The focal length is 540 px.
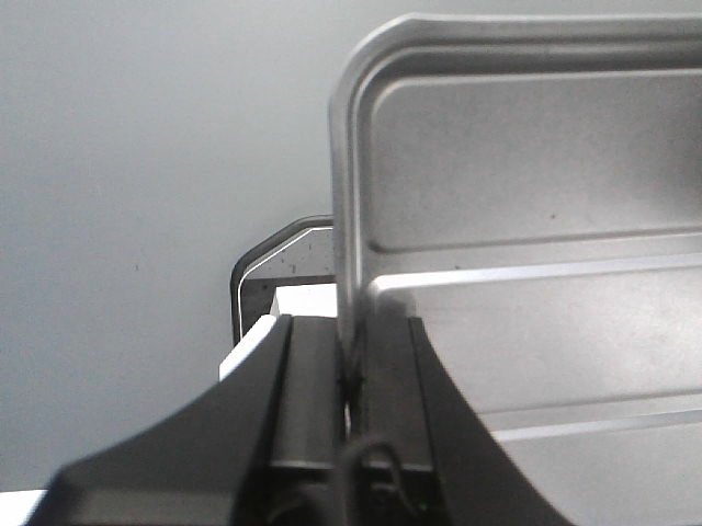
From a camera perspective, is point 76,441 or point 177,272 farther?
point 76,441

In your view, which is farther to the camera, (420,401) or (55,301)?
(55,301)

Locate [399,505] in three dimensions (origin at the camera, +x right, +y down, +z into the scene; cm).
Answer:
(0.9, 3.8, 7.7)

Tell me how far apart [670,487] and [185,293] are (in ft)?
2.75

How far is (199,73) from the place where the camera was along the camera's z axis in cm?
87.3

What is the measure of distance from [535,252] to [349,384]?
0.215ft

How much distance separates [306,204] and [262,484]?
111.0 centimetres

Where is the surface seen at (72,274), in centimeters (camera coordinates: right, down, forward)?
(-45.4, 6.0, 92.9)

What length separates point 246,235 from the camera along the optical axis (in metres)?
1.02

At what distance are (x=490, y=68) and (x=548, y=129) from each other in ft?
0.08

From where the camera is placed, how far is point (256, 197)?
927 mm

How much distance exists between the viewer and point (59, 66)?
3.297ft

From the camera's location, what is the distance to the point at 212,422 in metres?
0.08

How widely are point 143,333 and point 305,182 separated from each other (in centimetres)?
43.2

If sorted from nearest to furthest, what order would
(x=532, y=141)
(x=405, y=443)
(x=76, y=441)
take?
(x=405, y=443), (x=532, y=141), (x=76, y=441)

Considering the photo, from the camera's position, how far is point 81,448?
1.23 metres

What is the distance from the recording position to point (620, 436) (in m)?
0.16

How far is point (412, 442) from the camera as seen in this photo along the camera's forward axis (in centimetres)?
7.9

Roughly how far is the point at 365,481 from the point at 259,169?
85.3 centimetres

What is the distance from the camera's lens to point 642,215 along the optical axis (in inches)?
5.89

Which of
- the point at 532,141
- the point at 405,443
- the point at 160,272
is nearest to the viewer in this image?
the point at 405,443

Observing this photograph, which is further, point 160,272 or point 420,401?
point 160,272

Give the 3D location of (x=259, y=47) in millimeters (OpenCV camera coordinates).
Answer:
(-132, -318, 899)
